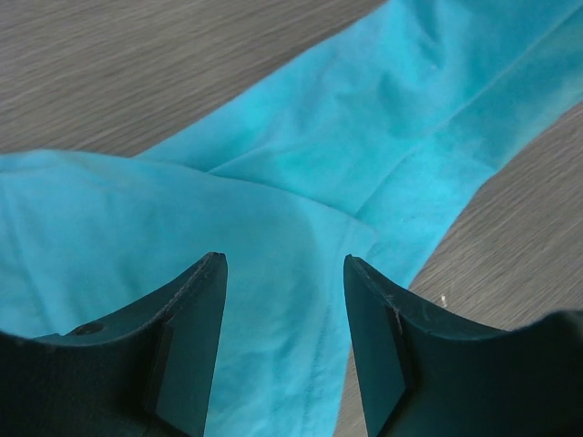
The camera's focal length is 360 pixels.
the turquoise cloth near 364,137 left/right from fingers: Right by 4 cm
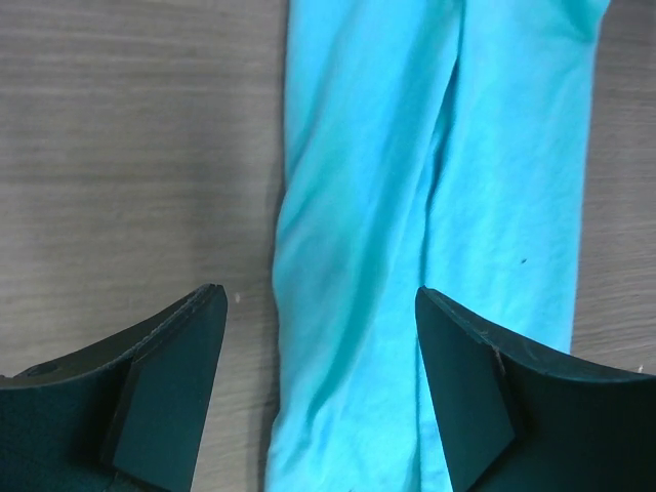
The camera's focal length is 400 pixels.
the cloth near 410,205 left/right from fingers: Right by 4 cm
